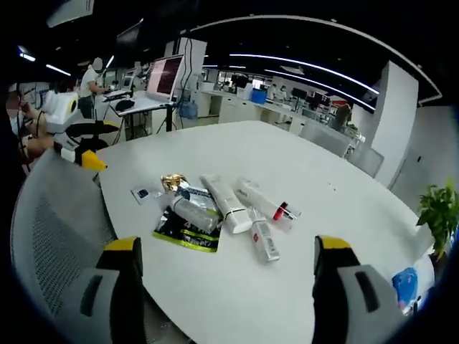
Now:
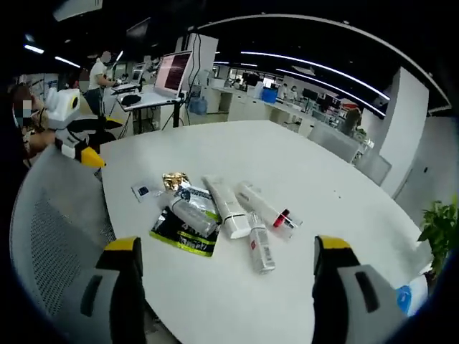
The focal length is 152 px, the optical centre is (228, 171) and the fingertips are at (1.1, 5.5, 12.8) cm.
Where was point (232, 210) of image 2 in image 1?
[232, 206]
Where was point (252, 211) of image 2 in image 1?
[251, 206]
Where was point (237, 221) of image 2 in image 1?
[237, 216]
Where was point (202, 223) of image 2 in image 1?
[204, 220]
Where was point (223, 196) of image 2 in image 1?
[222, 193]
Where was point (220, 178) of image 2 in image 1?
[218, 176]
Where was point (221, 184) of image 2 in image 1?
[219, 182]
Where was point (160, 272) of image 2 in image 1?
[165, 271]
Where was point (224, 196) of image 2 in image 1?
[223, 193]
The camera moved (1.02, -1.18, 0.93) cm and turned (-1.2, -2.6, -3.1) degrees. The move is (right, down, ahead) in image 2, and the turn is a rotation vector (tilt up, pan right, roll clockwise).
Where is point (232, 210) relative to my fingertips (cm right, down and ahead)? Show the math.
Match in image 1: (232, 206)
Lens distortion: small
With the camera's turn undone = (232, 206) rotated by (1.2, 2.6, 3.1) degrees = (237, 203)
Shift in y = 203 - 210 = -7 px, too small to triangulate
Depth ≈ 27.8 cm
Right of the camera = (x - centre x) · depth / focal length = (232 - 228) · 27.8 / 152 = 0.7 cm
Down from the camera = (y - centre y) · depth / focal length = (210 - 171) · 27.8 / 152 = 7.1 cm
Offset = (right, down, depth) - fingertips = (0.7, 7.1, 27.8) - (1.1, 5.5, 12.8) = (-0.4, 1.6, 15.0) cm
Would closing now pinch that exact spot? no
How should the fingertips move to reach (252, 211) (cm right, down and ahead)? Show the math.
Match in image 1: (251, 206)
Lens distortion: small
With the camera's turn undone = (251, 206) rotated by (1.2, 2.6, 3.1) degrees = (256, 204)
Shift in y = 204 - 211 = -7 px, too small to triangulate
Depth ≈ 31.4 cm
Right of the camera ≈ 5.2 cm
Down from the camera ≈ 8.6 cm
Offset = (right, down, depth) - fingertips = (5.2, 8.6, 31.4) - (1.1, 5.5, 12.8) = (4.1, 3.1, 18.6) cm
Would closing now pinch that exact spot? no
